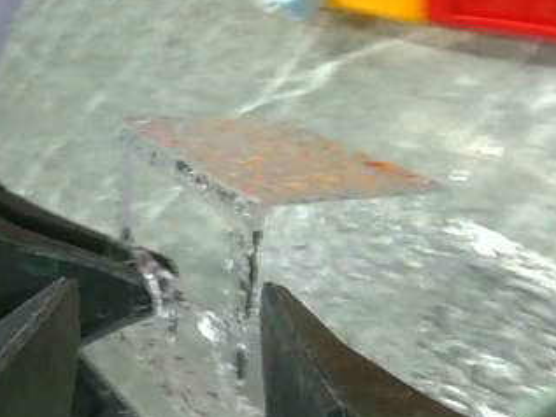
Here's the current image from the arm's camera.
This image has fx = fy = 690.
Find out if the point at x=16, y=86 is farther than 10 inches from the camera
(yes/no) Yes.
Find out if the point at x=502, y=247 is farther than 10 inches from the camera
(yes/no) Yes.
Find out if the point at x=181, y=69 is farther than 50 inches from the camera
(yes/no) No.
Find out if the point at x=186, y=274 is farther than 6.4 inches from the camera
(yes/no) Yes.
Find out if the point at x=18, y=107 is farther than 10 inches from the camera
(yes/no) Yes.
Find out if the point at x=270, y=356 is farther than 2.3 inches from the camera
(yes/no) Yes.
